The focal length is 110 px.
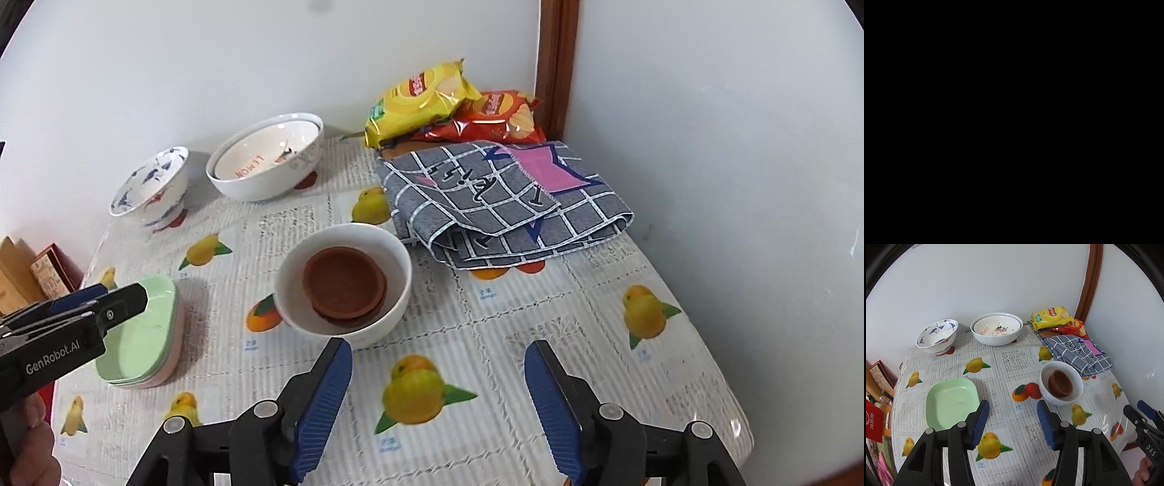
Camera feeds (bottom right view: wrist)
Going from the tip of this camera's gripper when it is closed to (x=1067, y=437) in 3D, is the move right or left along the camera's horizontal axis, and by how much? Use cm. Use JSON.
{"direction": "right", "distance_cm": 3.7}

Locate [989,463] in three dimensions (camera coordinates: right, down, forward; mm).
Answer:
(-52, 195, 188)

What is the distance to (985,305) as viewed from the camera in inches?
16.52

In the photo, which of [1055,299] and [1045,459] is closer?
[1045,459]

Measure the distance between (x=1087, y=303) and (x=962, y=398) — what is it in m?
0.766

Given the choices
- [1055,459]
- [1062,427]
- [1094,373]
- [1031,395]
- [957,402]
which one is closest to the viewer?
[1062,427]

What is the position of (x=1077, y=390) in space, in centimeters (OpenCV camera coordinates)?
(16.7, 4.4, 26.4)

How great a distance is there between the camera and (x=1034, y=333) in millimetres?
474

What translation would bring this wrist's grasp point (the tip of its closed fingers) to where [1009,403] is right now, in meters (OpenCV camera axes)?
(-0.009, 0.041, 0.150)

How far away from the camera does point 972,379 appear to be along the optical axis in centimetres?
31.6

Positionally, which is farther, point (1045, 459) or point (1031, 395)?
point (1031, 395)

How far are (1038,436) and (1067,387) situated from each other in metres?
0.139

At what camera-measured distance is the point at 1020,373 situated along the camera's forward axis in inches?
13.31

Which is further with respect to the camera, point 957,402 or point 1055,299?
point 1055,299

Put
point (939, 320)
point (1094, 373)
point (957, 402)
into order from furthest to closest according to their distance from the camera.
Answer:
point (939, 320) > point (1094, 373) > point (957, 402)

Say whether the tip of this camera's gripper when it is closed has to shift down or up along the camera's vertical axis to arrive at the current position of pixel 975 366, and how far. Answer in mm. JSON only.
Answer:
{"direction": "up", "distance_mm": 56}

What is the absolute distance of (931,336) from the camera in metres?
0.375

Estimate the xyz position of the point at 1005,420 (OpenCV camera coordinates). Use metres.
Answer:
(-0.019, 0.110, 0.255)

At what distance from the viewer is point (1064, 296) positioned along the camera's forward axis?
0.474m

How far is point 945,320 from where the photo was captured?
0.380m

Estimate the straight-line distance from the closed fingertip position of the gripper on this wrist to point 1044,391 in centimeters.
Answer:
13.5

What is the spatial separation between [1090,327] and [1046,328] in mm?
334

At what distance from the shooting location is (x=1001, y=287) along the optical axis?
0.377 m

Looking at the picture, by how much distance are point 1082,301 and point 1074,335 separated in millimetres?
280

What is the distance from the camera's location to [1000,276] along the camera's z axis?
13.36 inches

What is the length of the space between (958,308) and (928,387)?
1.093ft

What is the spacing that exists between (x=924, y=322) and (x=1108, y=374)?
829 millimetres
